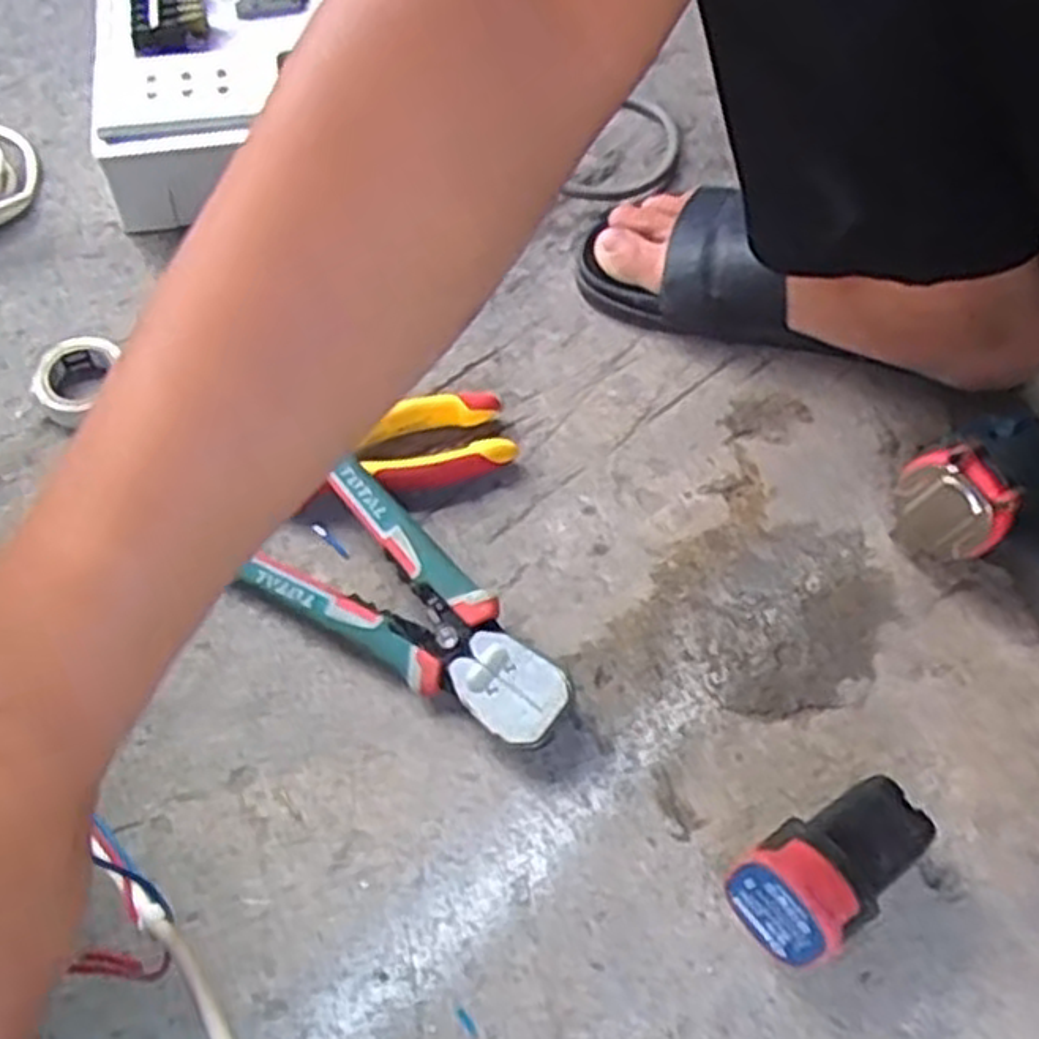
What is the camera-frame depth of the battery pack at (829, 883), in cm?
44.2
